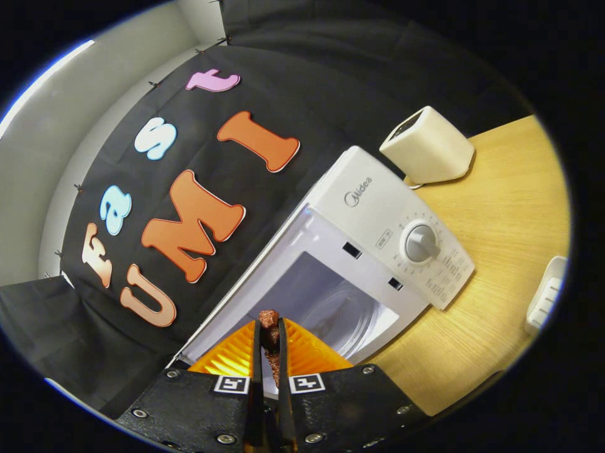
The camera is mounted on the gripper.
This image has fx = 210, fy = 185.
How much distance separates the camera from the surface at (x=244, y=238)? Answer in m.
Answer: 0.623 m
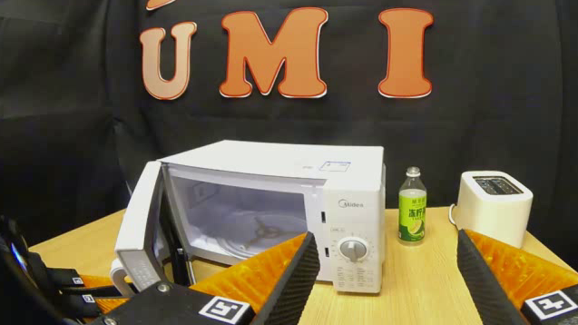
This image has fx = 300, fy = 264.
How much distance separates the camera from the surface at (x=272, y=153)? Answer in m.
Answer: 0.581 m
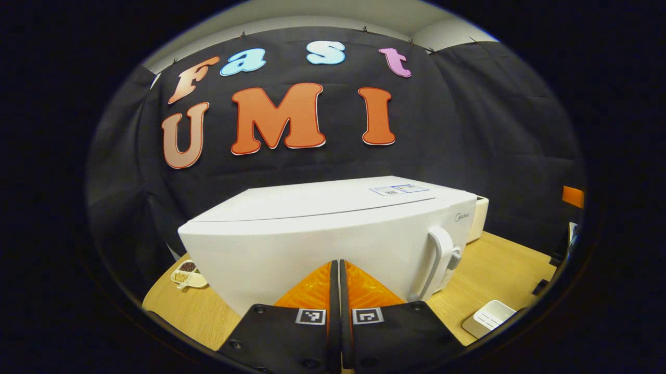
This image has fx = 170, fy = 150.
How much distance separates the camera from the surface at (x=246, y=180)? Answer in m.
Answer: 0.579 m
